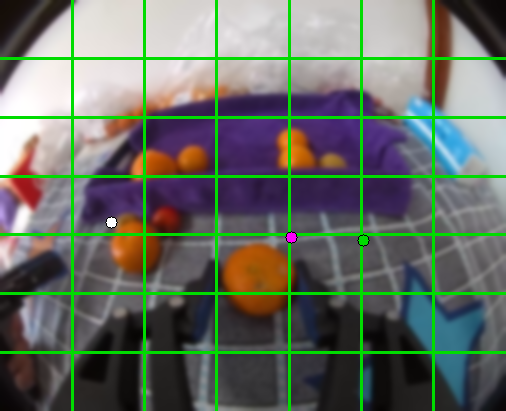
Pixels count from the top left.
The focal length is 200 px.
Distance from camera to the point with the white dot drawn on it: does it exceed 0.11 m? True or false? true
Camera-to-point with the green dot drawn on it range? The point with the green dot drawn on it sits about 0.13 m away.
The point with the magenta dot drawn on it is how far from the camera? 0.14 m, roughly.
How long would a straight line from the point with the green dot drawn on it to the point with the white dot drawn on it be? It comes to 0.24 m.
